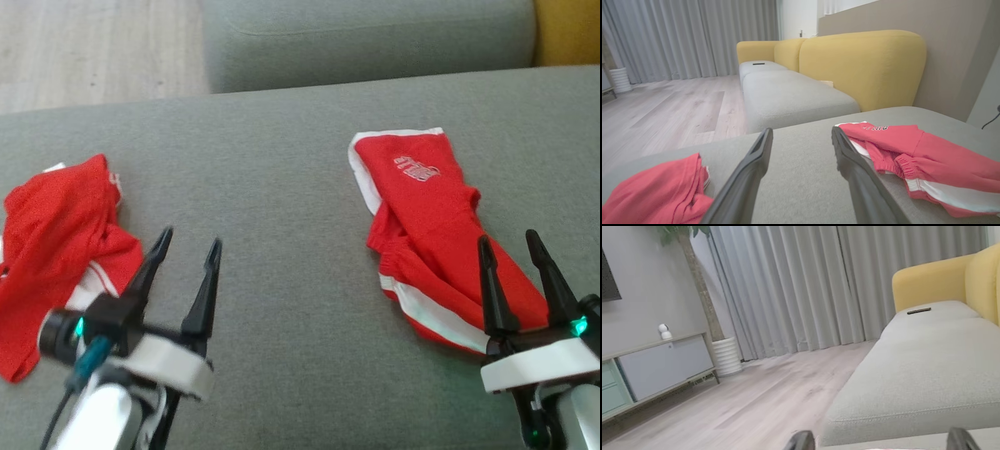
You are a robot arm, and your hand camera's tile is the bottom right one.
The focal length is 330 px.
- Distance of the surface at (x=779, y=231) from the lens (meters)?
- Roughly 4.101m.
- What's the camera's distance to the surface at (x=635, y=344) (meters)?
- It's roughly 3.123m from the lens.
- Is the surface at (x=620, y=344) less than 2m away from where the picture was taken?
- No.
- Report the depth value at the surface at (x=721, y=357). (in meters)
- The camera is 3.620m from the surface at (x=721, y=357).
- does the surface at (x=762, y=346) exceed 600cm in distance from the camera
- No.
